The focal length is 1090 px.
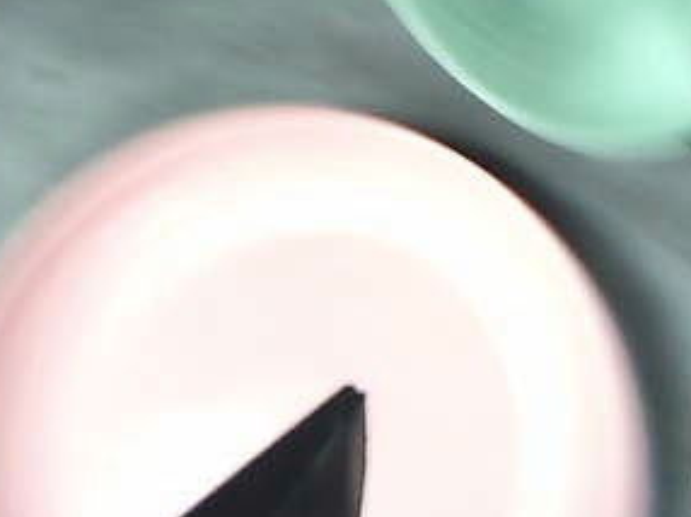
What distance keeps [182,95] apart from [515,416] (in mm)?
162

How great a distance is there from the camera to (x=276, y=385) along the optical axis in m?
0.350

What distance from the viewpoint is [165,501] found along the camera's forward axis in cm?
35.1

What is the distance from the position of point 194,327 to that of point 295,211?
48 mm

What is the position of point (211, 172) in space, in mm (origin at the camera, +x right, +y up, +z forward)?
(-42, 28, 360)

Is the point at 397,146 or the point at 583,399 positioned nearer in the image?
the point at 583,399

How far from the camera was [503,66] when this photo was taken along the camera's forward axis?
27.5 cm

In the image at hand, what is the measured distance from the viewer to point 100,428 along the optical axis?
0.362m

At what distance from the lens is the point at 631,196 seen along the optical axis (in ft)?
1.096

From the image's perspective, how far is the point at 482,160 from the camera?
0.352 metres

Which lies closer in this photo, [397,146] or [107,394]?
[397,146]

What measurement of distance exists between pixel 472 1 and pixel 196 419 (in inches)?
6.31

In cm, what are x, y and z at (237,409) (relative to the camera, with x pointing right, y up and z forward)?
(-3.2, -4.6, 35.2)

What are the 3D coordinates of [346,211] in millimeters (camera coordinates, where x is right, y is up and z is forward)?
(0, 15, 353)

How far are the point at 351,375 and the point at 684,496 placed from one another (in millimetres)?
106

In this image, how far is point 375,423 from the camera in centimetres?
33.8

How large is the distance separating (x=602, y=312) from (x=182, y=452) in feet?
0.445

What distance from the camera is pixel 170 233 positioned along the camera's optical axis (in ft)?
1.202

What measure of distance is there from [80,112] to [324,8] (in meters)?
0.092

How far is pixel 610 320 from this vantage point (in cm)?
32.4

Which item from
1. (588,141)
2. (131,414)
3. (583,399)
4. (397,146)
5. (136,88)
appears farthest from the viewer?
(136,88)

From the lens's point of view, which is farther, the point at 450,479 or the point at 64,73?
the point at 64,73

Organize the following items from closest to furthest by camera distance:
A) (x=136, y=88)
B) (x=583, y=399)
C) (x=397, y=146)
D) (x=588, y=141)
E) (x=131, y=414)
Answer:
(x=588, y=141) → (x=583, y=399) → (x=397, y=146) → (x=131, y=414) → (x=136, y=88)
